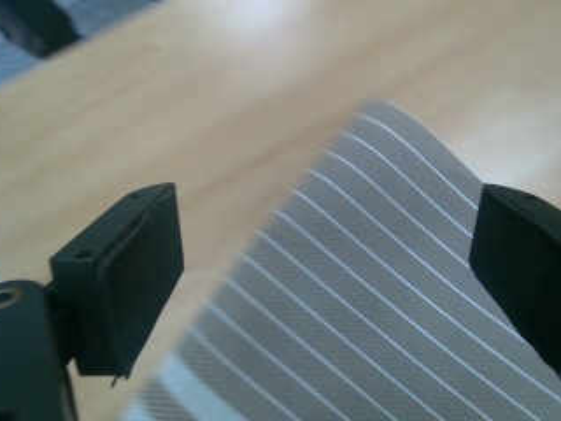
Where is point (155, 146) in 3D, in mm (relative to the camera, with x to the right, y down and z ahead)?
(-80, -41, 248)

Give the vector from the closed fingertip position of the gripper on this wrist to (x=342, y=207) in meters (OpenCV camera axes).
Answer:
(0.018, -0.003, 0.099)

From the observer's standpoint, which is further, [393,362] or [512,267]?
[393,362]

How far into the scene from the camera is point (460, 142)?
21.0 cm

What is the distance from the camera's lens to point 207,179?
0.23 meters

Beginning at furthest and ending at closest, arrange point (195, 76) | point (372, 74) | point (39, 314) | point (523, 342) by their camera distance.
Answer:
point (195, 76) > point (372, 74) > point (523, 342) > point (39, 314)

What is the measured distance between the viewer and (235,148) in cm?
23.6

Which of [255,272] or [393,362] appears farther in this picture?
[255,272]

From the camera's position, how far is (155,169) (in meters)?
0.24

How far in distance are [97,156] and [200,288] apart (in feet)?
0.38

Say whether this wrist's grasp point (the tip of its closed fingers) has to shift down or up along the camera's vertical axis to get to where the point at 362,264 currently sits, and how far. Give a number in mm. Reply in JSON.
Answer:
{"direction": "down", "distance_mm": 26}

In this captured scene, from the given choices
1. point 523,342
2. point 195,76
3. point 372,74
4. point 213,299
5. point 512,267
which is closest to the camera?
point 512,267

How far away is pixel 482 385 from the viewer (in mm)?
166

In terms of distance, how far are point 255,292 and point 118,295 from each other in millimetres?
131

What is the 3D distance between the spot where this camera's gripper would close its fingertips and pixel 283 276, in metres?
0.10

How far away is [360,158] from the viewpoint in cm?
21.8

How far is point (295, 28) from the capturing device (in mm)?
262

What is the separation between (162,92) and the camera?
0.865 feet

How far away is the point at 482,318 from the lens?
176mm

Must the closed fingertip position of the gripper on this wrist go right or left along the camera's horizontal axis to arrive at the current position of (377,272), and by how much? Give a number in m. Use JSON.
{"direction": "right", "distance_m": 0.034}

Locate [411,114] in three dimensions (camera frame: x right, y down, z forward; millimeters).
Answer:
(78, -57, 223)

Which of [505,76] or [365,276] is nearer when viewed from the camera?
[365,276]

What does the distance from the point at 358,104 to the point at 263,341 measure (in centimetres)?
14.8

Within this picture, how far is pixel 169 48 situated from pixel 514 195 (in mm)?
258

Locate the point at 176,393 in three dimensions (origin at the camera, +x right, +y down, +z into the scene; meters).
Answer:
(-0.051, 0.091, 0.191)

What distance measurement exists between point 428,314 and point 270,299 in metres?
0.08

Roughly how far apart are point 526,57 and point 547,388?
0.19 m
